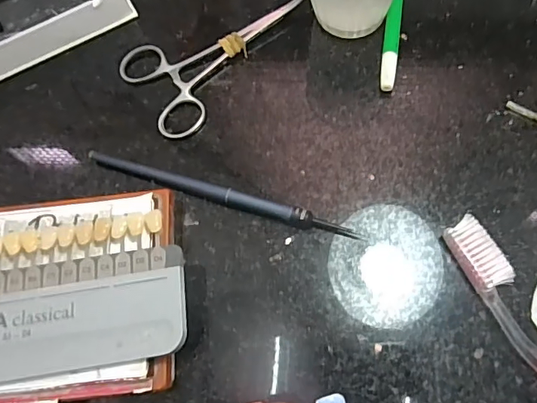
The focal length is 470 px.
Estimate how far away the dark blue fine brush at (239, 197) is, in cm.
25.6
